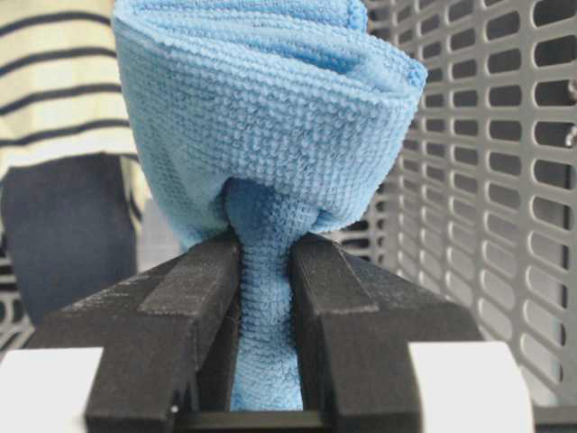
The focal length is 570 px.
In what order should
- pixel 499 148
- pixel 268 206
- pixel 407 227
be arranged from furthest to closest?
pixel 407 227, pixel 499 148, pixel 268 206

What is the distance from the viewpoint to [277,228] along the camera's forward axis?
0.425ft

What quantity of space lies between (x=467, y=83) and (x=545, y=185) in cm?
8.5

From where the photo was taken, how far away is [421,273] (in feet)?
1.303

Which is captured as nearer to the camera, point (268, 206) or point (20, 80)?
point (268, 206)

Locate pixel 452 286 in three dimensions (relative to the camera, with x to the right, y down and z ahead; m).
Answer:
(0.111, 0.047, 0.365)

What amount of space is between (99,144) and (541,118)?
0.211 metres

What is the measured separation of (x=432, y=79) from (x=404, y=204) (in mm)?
106

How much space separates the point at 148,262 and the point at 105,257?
0.104 feet

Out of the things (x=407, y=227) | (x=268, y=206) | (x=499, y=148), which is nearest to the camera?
(x=268, y=206)

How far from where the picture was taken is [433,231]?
1.227 ft

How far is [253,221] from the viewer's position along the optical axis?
13.0cm

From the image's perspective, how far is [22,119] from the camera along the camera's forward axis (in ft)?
0.931

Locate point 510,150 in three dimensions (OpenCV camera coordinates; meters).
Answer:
(0.110, -0.030, 0.270)

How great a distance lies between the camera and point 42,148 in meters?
0.285

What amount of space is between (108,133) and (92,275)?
11.4cm

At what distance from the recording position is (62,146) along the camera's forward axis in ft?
0.944

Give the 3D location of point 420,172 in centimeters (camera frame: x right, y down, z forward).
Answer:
(9.7, -2.7, 39.3)

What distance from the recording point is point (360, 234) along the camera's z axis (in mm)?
462

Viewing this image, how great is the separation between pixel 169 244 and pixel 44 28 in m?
0.159

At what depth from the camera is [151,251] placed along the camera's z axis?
0.389 meters

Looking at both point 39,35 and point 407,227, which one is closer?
point 39,35
